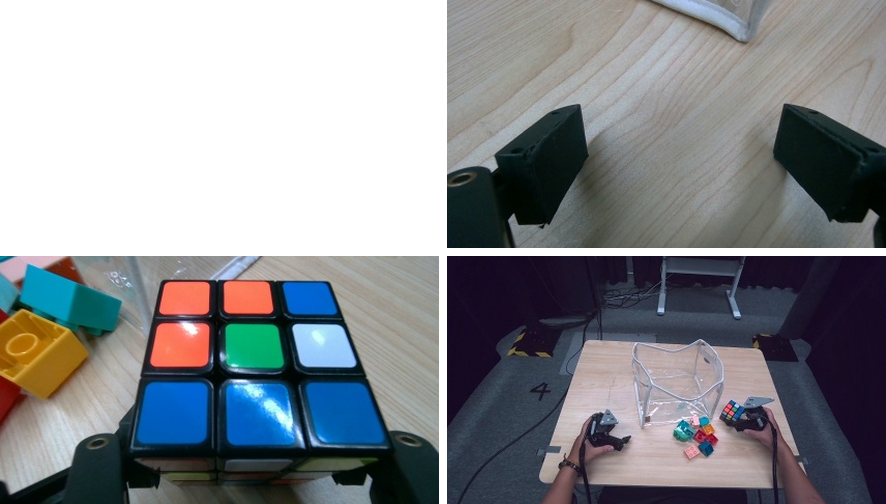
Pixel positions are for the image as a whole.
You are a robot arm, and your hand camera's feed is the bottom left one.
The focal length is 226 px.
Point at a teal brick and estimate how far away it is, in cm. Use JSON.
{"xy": [66, 302], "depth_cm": 10.4}
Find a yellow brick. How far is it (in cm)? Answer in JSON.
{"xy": [35, 359], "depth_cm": 9.6}
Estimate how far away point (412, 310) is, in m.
0.15
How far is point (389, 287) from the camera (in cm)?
15.8
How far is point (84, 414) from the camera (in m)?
0.11
